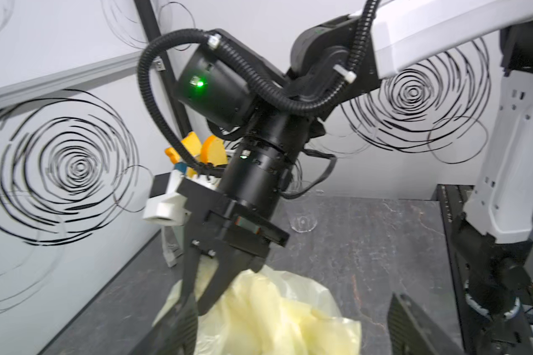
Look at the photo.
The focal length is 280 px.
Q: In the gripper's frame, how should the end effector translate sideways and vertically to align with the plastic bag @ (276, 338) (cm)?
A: left: 1.0 cm / down: 9.2 cm
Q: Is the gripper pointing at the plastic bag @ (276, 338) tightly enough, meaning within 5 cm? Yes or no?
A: no
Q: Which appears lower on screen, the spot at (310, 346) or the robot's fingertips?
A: the spot at (310, 346)
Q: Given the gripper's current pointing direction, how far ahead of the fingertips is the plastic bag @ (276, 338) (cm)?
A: 4.5 cm
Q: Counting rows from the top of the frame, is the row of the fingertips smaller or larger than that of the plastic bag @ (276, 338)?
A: smaller
